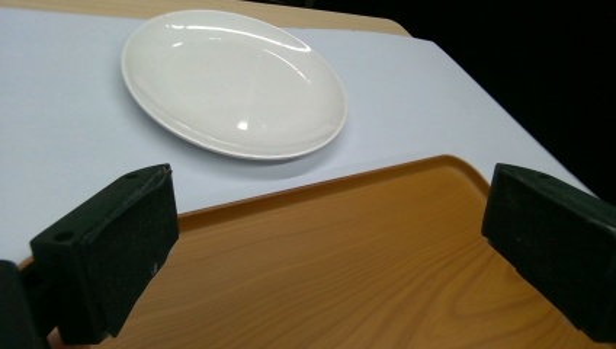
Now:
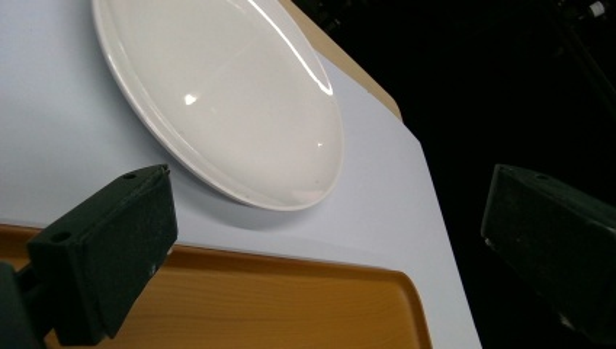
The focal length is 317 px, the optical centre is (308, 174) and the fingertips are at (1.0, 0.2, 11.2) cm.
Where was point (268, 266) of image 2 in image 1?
[317, 191]
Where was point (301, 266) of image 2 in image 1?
[343, 182]
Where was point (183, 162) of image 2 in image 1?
[221, 151]
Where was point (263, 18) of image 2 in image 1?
[234, 32]
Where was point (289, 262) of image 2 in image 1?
[331, 181]
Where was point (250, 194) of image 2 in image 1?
[280, 151]
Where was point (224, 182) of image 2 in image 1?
[257, 152]
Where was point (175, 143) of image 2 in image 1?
[211, 143]
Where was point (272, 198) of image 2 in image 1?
[299, 147]
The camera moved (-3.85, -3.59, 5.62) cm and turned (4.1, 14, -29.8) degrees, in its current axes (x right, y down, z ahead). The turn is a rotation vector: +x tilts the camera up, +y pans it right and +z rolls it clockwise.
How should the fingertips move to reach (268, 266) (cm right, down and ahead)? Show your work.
Match in image 1: (317, 191)
Lens distortion: small
Without the rotation = (317, 191) rotated by (-4.1, -14, 29.8) degrees = (226, 196)
Shift in y = 196 - 266 = -70 px
Pixels from centre = 196 - 174 = 22 px
Depth = (focal length * move down - pixels from centre * move ahead) / shift = (317 * (-3.59) - 22 * 5.62) / (-70) = (-1138.03 - 123.64) / (-70) = -1261.67 / (-70) = 18.0 cm
Right of the camera = (x - centre x) * depth / focal length = (268 - 308) * 18.0 / 317 = -2.3 cm
Down from the camera = (y - centre y) * depth / focal length = (266 - 174) * 18.0 / 317 = 5.2 cm
From the fingertips = (right, down, depth) - fingertips = (-2.3, 5.2, 18.0) - (1.0, 0.2, 11.2) = (-3.3, 5.0, 6.8) cm
Between the fingers? no
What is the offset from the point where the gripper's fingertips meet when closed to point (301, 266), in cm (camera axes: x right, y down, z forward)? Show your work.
Match in image 1: (343, 182)
Lens distortion: small
Without the rotation = (343, 182) rotated by (-4.1, -14, 29.8) degrees = (254, 201)
Shift in y = 201 - 266 = -65 px
Pixels from centre = 201 - 174 = 27 px
Depth = (focal length * move down - pixels from centre * move ahead) / shift = (317 * (-3.59) - 27 * 5.62) / (-65) = (-1138.03 - 151.74) / (-65) = -1289.77 / (-65) = 19.8 cm
Right of the camera = (x - centre x) * depth / focal length = (301 - 308) * 19.8 / 317 = -0.4 cm
Down from the camera = (y - centre y) * depth / focal length = (266 - 174) * 19.8 / 317 = 5.7 cm
From the fingertips = (right, down, depth) - fingertips = (-0.4, 5.7, 19.8) - (1.0, 0.2, 11.2) = (-1.4, 5.5, 8.6) cm
Between the fingers? no
